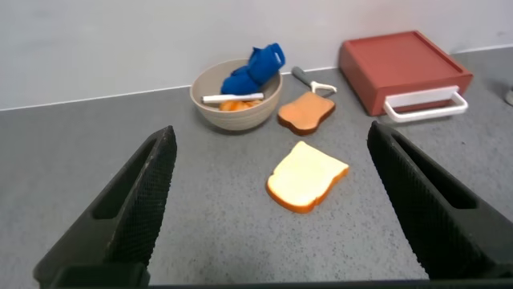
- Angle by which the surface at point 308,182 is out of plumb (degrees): 89
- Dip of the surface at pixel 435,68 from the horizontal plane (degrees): 1
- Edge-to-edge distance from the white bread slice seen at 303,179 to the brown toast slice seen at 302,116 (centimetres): 3.2
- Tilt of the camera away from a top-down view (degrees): 43
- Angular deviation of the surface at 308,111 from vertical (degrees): 88
